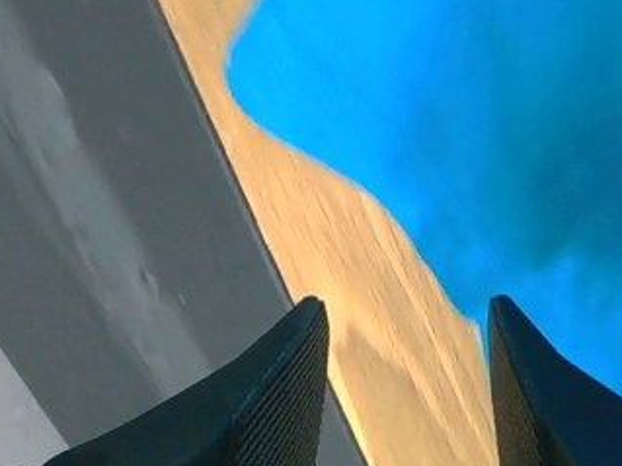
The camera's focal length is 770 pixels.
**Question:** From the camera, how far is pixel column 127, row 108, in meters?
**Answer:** 0.201 m

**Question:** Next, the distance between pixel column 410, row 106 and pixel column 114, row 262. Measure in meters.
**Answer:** 0.113 m

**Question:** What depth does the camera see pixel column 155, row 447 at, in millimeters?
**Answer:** 84 mm

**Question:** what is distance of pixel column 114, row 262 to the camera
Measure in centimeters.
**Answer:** 23.8 cm

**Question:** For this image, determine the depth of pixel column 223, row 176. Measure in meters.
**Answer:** 0.202 m

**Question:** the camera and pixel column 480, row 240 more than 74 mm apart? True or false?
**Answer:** True

